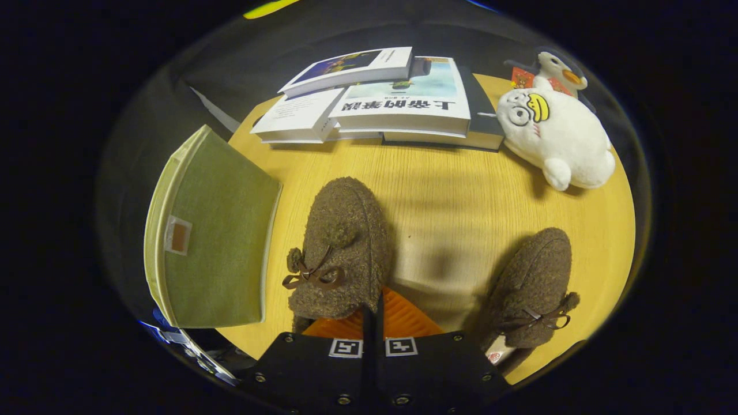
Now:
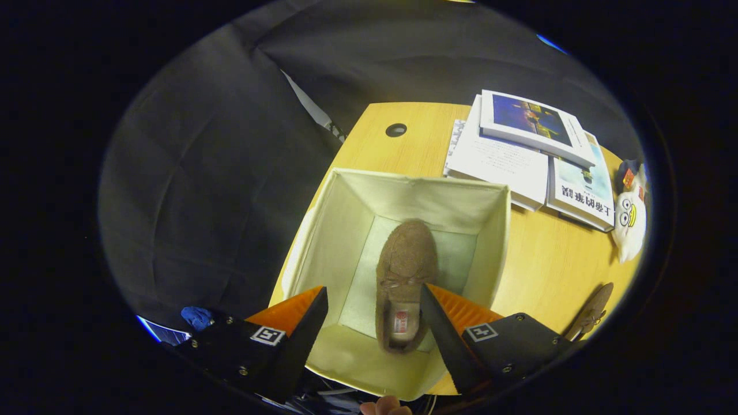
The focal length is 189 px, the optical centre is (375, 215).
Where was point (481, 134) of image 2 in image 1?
[287, 98]
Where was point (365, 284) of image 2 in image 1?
hidden
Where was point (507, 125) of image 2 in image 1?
[303, 80]
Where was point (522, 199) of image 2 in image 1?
[298, 133]
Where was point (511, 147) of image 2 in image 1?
[305, 97]
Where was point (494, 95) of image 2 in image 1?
[318, 63]
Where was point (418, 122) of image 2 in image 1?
hidden
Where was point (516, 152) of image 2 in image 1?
[308, 98]
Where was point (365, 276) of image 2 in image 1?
hidden
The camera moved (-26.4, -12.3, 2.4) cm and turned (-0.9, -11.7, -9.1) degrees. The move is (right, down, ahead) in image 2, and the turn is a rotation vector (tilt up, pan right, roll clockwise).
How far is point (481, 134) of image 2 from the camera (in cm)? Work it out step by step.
In image 1: (287, 98)
Lens distortion: too large to triangulate
Estimated depth: about 27.4 cm
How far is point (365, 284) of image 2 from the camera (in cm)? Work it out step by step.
In image 1: hidden, so can't triangulate
Estimated depth: about 32.0 cm
